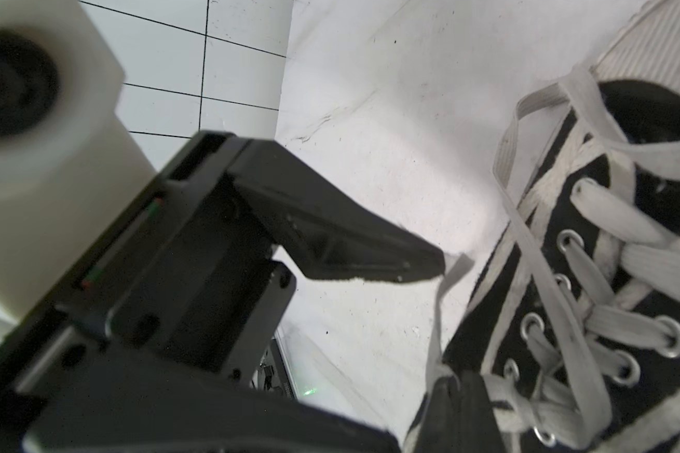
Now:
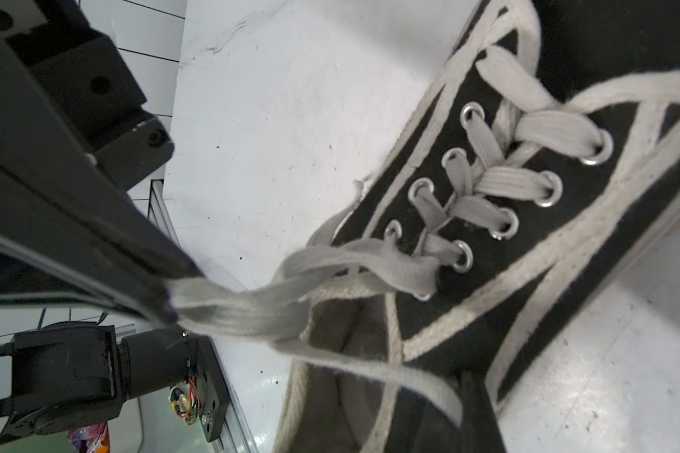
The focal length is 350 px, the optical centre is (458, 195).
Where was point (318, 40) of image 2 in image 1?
[396, 134]
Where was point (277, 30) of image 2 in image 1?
[358, 125]
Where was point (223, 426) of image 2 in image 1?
out of view
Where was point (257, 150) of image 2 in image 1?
hidden
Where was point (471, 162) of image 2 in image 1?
[576, 295]
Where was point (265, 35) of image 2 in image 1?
[348, 128]
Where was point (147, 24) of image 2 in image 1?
[249, 119]
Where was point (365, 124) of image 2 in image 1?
[445, 216]
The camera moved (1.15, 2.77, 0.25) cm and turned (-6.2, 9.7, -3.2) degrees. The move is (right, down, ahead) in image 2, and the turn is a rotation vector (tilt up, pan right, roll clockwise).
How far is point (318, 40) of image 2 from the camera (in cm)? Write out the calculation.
Same point in image 1: (396, 134)
Lens distortion: small, but non-square pixels can throw off triangulation
Depth by eye ≈ 25.2 cm
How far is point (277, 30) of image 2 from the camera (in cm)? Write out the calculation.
Same point in image 1: (358, 125)
Lens distortion: small, but non-square pixels can throw off triangulation
Depth by eye ≈ 29.2 cm
